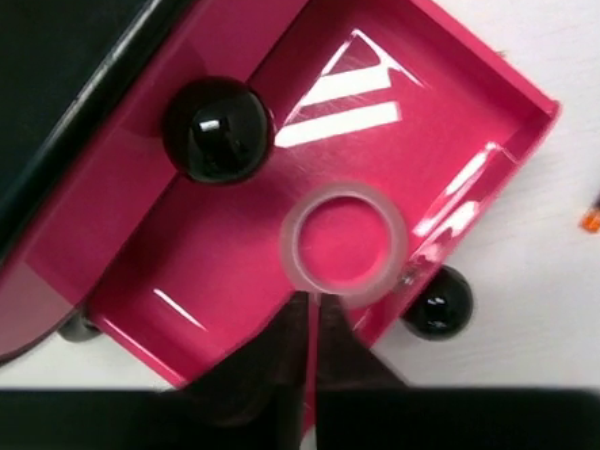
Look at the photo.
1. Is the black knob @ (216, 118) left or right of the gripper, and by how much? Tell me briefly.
Estimate: 2.6cm to the left.
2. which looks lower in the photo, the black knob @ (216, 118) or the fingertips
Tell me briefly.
In the photo, the fingertips appear lower than the black knob @ (216, 118).
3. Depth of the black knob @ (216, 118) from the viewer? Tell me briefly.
It's 14.0cm away.
